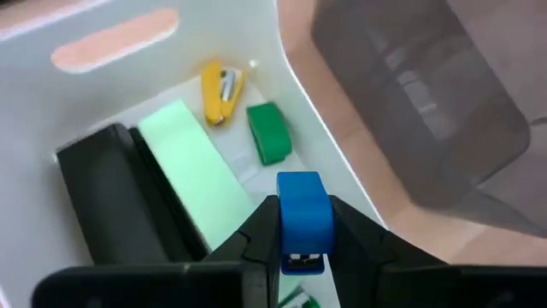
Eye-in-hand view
To line the small blue stapler at (303, 205) up vertically with the black stapler at (107, 192) in the picture, must the small blue stapler at (303, 205) slide to the right?
no
In Hebrew reading order, which of the black stapler at (107, 192) or the small blue stapler at (303, 205) would be read first?
the small blue stapler
